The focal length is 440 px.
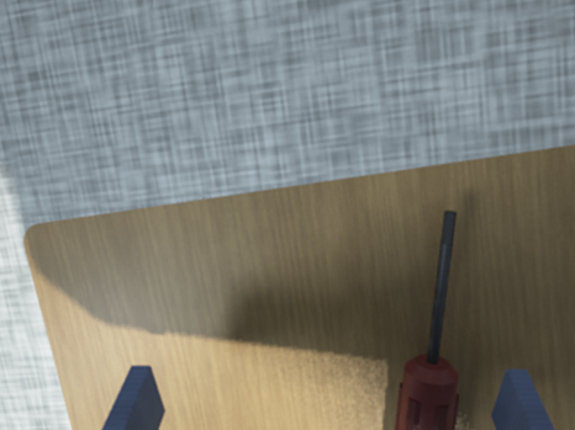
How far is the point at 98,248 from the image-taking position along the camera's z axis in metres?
0.165

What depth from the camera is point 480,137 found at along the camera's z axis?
133 mm

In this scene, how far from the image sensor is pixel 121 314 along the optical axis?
16.8cm

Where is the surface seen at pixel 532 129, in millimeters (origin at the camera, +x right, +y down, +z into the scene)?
(74, -26, 130)

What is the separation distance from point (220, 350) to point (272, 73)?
0.099 metres

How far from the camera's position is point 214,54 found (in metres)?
0.146

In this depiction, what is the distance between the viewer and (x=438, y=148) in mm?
136

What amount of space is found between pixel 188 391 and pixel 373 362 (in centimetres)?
7.1

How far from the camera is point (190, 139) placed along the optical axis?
152 mm

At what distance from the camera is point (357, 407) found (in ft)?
0.506

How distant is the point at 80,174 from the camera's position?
16.2cm

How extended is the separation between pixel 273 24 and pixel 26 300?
5.42 inches

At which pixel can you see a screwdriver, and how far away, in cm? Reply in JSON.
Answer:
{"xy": [426, 415], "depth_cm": 13.1}

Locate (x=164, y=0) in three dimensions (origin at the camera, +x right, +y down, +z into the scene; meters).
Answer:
(-0.039, -0.069, 0.147)
